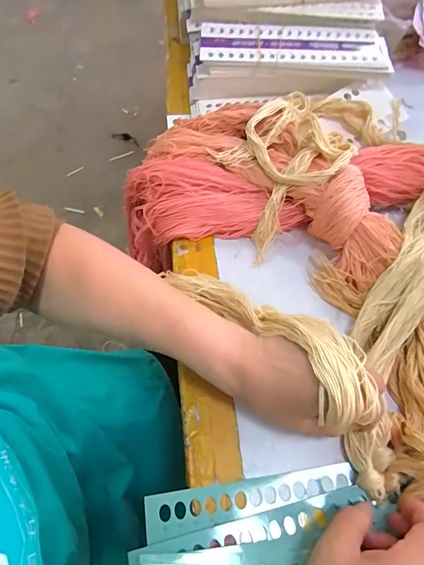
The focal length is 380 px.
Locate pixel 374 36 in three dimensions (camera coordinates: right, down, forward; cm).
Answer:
(22.5, -34.1, 54.6)

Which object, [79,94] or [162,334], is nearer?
[162,334]

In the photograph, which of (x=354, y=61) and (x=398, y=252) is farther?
(x=354, y=61)

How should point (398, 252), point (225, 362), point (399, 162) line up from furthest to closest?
1. point (399, 162)
2. point (398, 252)
3. point (225, 362)

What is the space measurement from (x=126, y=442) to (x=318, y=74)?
544mm

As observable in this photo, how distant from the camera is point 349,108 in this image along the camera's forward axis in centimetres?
51.1

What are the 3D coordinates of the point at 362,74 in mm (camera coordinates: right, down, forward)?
(202, -280, 526)

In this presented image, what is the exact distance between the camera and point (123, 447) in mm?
474

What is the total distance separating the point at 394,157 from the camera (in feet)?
1.492

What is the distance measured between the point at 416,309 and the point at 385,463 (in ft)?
0.462

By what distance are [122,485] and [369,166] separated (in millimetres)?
480

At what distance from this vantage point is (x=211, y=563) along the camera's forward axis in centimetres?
29.2

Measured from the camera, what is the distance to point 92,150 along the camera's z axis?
57.69 inches

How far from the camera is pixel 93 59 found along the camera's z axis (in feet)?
5.528

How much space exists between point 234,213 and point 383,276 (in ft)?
0.571

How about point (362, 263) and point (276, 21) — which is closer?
point (362, 263)

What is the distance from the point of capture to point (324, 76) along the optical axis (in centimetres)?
52.8

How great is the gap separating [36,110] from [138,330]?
1515mm

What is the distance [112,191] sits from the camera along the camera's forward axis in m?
1.518

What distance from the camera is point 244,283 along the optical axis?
1.422 ft

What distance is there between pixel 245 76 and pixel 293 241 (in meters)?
0.243

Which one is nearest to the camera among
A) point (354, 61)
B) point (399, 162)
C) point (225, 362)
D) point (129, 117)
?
point (225, 362)

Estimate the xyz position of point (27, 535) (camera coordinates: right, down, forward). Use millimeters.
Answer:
(-129, 177, 261)
